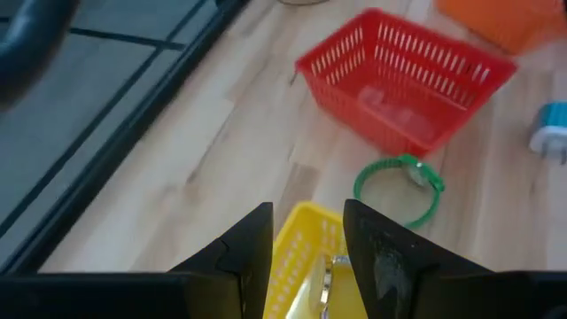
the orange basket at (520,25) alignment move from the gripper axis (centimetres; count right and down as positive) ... (21.3, -8.6)
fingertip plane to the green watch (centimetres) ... 10.9
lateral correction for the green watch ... right
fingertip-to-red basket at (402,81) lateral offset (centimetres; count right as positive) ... 11.5
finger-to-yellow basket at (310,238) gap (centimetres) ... 11.1
